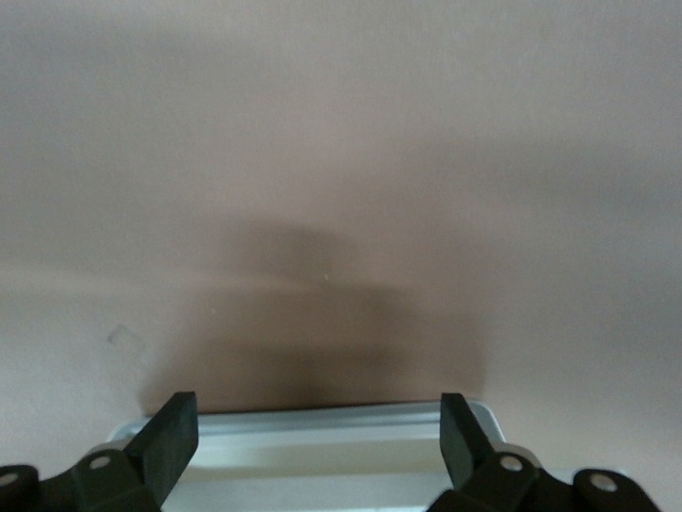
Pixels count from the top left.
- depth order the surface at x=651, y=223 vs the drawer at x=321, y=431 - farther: the drawer at x=321, y=431
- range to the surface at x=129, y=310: 28.1 centimetres
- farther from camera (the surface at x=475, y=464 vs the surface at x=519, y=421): the surface at x=519, y=421
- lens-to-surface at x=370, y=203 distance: 24.5 centimetres
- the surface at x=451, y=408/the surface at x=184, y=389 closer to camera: the surface at x=451, y=408
